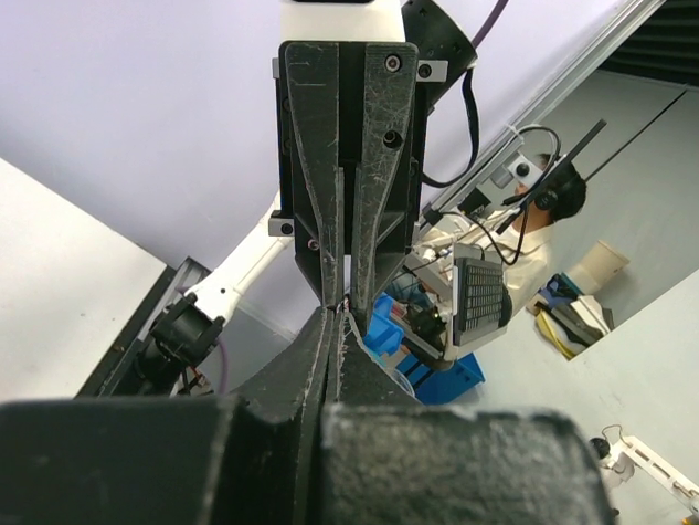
Euclidean distance the surface at (561, 342) to the surface at (263, 163) = 248 cm
the surface at (263, 163) distance to camera = 80 cm
depth at the surface at (561, 342) = 268 cm
est. distance the surface at (467, 128) to the surface at (144, 51) = 56 cm
camera-to-surface at (479, 400) distance = 282 cm
